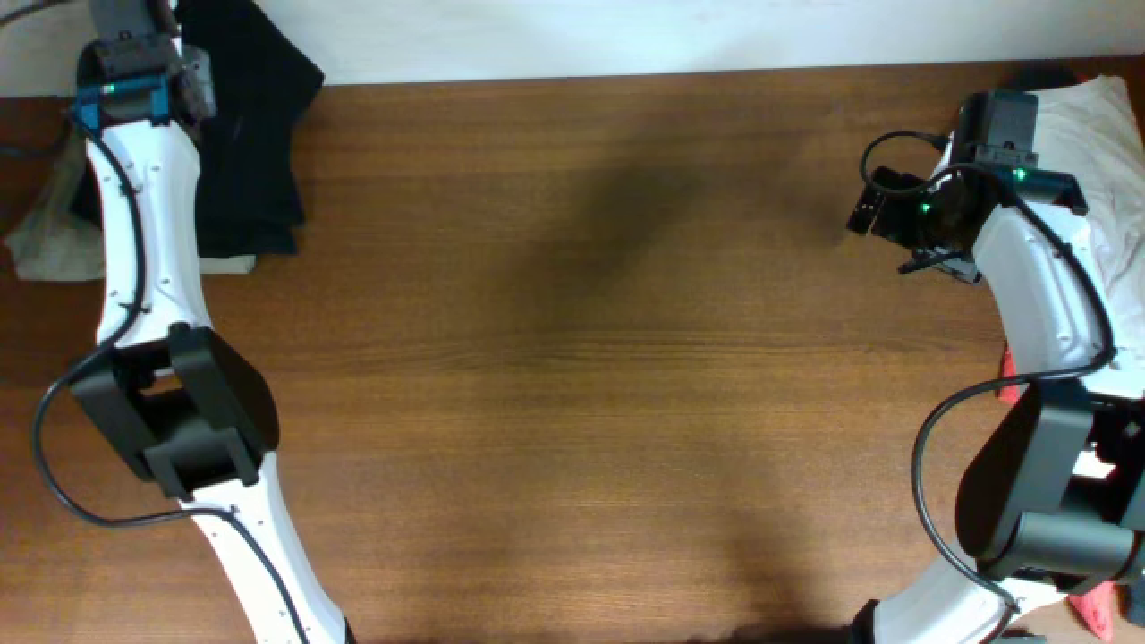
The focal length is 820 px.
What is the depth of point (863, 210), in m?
0.816
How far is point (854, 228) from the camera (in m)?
0.820
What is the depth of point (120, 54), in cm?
63.9
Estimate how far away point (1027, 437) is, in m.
0.468
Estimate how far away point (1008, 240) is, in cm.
58.1
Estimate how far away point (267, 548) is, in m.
0.614
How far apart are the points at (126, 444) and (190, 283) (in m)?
0.115
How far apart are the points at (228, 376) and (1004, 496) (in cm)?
48.9
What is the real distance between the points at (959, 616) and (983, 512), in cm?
11.8
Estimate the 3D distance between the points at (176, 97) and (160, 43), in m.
0.062
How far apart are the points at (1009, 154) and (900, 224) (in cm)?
13.8
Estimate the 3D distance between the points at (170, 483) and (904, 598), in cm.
56.6
